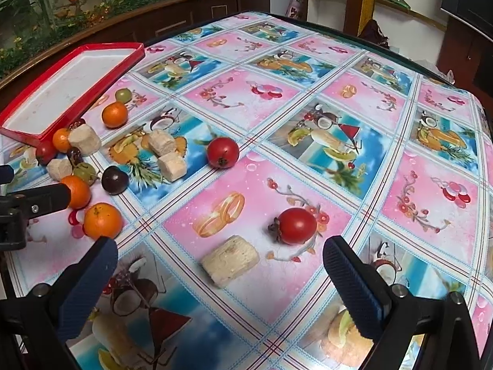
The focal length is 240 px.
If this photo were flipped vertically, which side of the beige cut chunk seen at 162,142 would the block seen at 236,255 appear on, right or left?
right
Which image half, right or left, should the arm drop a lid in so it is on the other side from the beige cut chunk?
right
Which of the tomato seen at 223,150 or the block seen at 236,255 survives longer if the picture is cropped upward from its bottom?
the tomato
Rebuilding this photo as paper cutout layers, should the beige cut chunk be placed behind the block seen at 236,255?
yes
